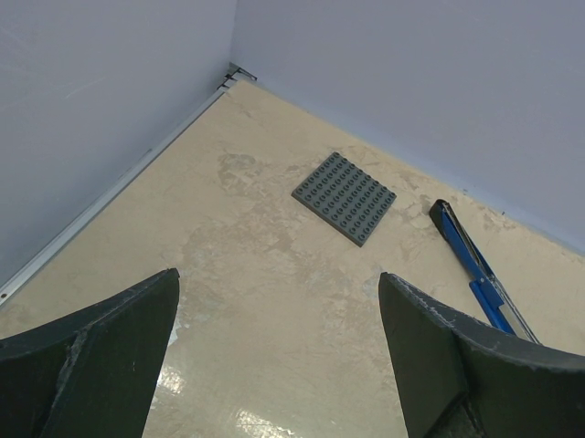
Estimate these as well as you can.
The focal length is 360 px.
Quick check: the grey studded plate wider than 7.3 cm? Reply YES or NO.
YES.
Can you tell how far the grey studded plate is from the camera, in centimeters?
Approximately 54.6 cm.
